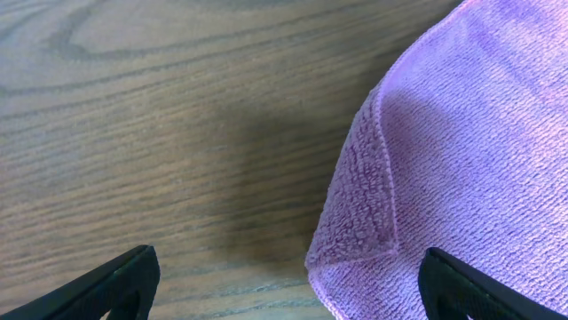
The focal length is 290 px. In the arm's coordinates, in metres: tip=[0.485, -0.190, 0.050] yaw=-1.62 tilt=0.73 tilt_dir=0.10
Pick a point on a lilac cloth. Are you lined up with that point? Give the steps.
Lilac cloth: at (450, 180)
Going straight down, the gripper lands at: (298, 254)
Error right in the picture ≈ 0.077 m
Error up in the picture ≈ 0.036 m
Picture right, in the arm's axes = (cos(yaw), sin(yaw)) = (cos(-1.62), sin(-1.62)) = (-0.049, -0.999)
Picture up, in the arm's axes = (-sin(yaw), cos(yaw)) = (0.999, -0.049)
Move = error right × picture right + error up × picture up = 0.077 × (-0.049, -0.999) + 0.036 × (0.999, -0.049) = (0.032, -0.079) m
Goal = tip + move = (0.485, -0.190) + (0.032, -0.079) = (0.517, -0.269) m
Length of the move = √(0.032² + (-0.079)²) = 0.085 m
Lined up (within 0.02 m)? 0.085 ≥ 0.02, so no
